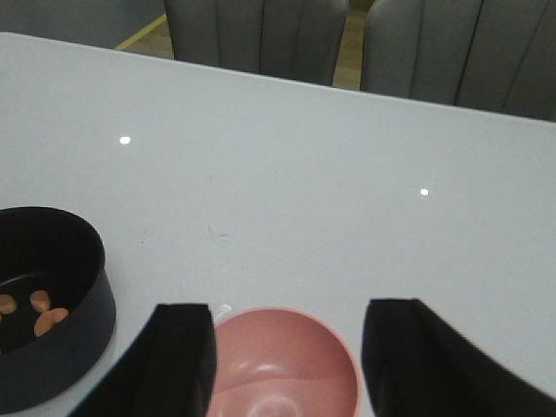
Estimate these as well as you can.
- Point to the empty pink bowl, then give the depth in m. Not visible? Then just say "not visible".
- <285, 403>, 0.395 m
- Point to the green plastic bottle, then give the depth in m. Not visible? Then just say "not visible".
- not visible
